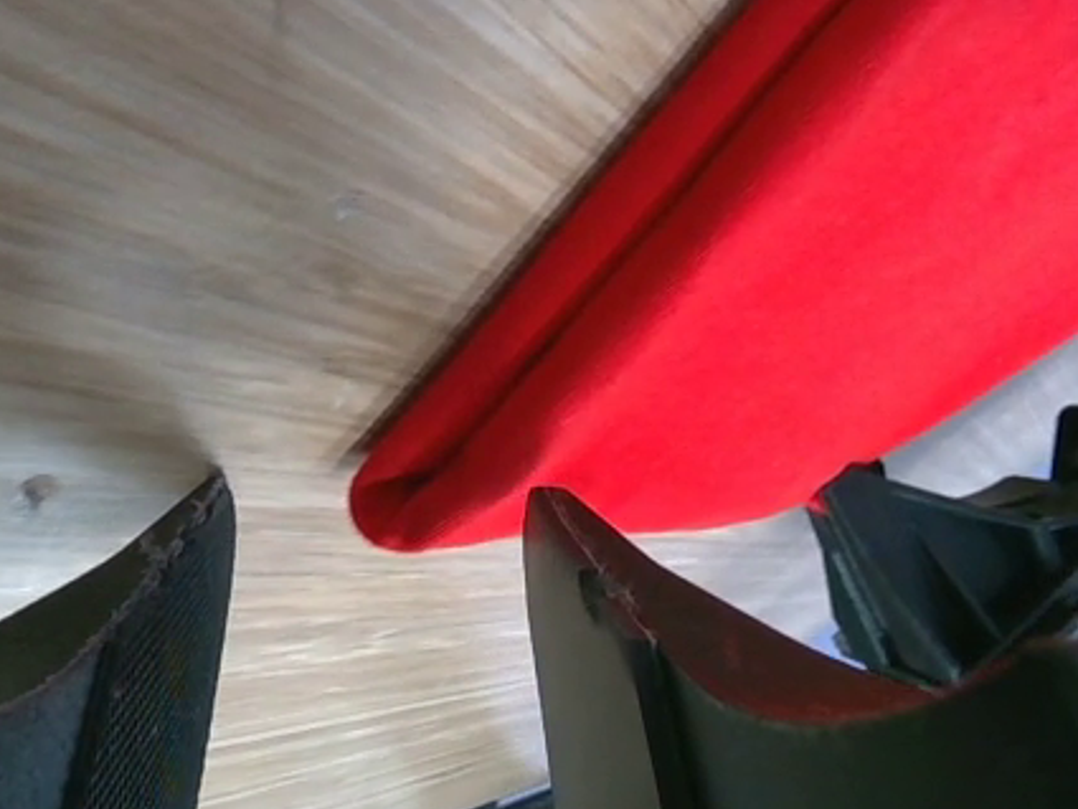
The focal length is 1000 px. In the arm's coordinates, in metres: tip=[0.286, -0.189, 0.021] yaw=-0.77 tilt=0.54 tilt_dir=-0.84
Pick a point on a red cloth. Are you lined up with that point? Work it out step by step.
Red cloth: pixel (942, 148)
Going straight down, the gripper lands at: (340, 441)
Gap right in the image ≈ 0.107 m
Gap up in the image ≈ 0.025 m
Image right, in the arm's axes = (cos(yaw), sin(yaw)) = (cos(-0.77), sin(-0.77)) = (0.718, -0.696)
Image up, in the arm's axes = (-sin(yaw), cos(yaw)) = (0.696, 0.718)
Move = gap right × image right + gap up × image up = 0.107 × (0.718, -0.696) + 0.025 × (0.696, 0.718) = (0.094, -0.057) m
Goal = tip + move = (0.286, -0.189) + (0.094, -0.057) = (0.380, -0.246) m
Distance to move = √(0.094² + (-0.057)²) = 0.110 m
Lined up (within 0.02 m)? 0.110 ≥ 0.02, so no
